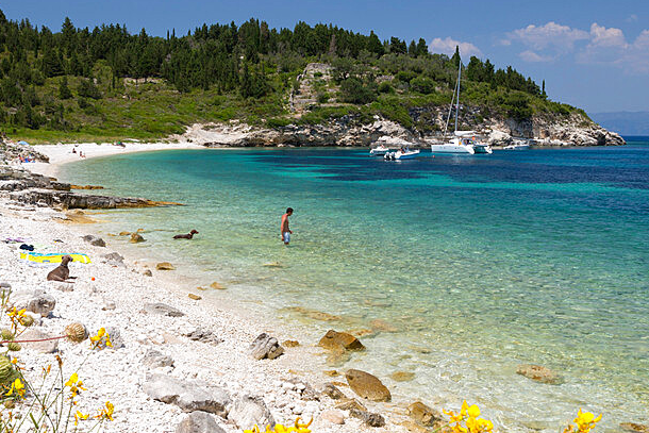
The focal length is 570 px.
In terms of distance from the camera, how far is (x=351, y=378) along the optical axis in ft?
30.2

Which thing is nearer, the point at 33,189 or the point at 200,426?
the point at 200,426

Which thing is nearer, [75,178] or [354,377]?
[354,377]

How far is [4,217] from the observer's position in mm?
22736

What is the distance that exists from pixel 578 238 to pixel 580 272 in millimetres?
7393

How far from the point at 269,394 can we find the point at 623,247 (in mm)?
19842

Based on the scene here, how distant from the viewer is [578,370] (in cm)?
1026

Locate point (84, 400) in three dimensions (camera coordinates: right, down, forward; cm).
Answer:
(-274, 210, 626)

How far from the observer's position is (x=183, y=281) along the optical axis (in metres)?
15.9

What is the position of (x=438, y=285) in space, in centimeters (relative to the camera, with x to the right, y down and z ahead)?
(317, 195, 1600)

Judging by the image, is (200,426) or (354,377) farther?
(354,377)

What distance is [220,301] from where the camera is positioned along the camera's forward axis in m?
13.9

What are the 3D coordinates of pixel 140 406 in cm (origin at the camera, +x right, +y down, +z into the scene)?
(-211, 219, 632)

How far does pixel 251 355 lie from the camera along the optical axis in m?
9.97

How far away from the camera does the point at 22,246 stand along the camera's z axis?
52.4ft

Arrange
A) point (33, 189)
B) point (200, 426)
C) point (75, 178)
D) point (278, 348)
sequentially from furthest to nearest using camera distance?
point (75, 178)
point (33, 189)
point (278, 348)
point (200, 426)

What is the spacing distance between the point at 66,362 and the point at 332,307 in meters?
7.28

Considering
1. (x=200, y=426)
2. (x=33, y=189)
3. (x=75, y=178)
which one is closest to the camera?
(x=200, y=426)

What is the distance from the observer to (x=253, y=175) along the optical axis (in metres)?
55.8

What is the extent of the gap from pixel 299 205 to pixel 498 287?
1965 cm

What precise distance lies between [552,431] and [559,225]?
2312 centimetres

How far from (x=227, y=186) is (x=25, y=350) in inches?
1462

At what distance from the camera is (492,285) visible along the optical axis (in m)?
16.2
